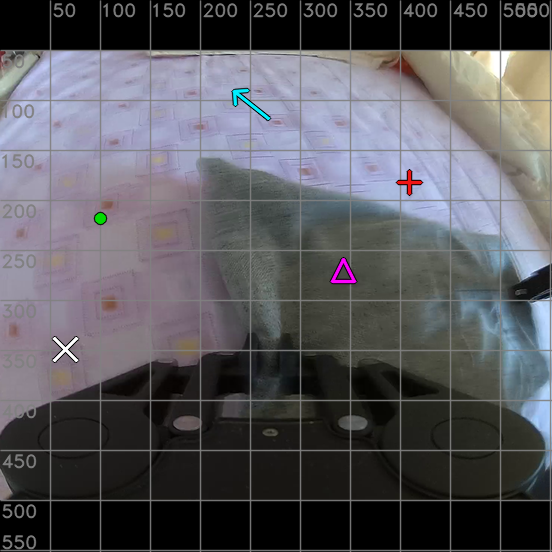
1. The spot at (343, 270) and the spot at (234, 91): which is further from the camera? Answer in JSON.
{"answer": "spot at (234, 91)"}
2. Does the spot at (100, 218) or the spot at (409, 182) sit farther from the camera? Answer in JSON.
{"answer": "spot at (409, 182)"}
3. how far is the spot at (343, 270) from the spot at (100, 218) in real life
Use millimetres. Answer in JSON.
{"answer_mm": 171}
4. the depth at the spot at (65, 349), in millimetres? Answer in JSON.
{"answer_mm": 128}
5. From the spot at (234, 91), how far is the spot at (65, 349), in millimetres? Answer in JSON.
{"answer_mm": 320}
